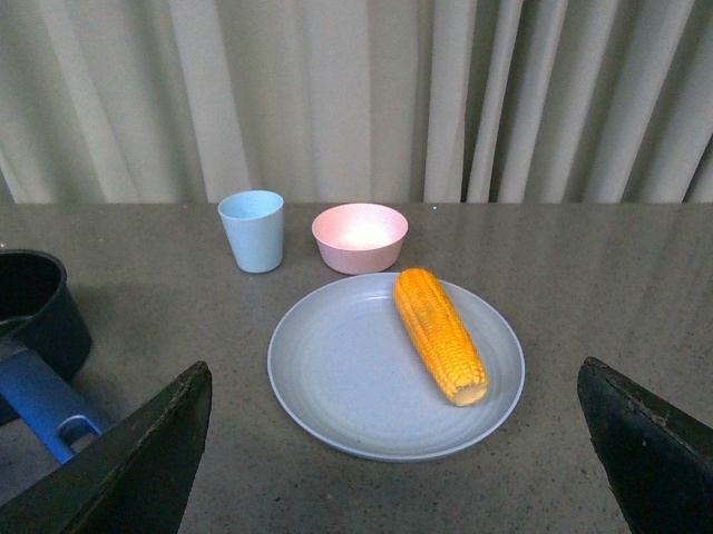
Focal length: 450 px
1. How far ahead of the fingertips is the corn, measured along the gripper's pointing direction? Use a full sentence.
Only counting the approach direction, the corn is forward of the fingertip plane by 9.0 inches.
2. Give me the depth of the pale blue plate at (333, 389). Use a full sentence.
The pale blue plate has a depth from the camera of 15.4 inches.
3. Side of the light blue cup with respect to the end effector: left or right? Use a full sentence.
With the gripper as reference, the light blue cup sits to the left.
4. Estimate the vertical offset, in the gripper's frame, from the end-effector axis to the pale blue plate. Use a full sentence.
On the wrist cam picture, the pale blue plate is away from where the fingers aim, vertically, by 8.5 inches down.
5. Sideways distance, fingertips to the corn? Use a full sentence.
Relative to the jaws, the side-to-side position of the corn is 2.5 inches right.
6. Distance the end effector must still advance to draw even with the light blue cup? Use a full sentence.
The approach depth from the fingertips to the light blue cup is about 15.2 inches.
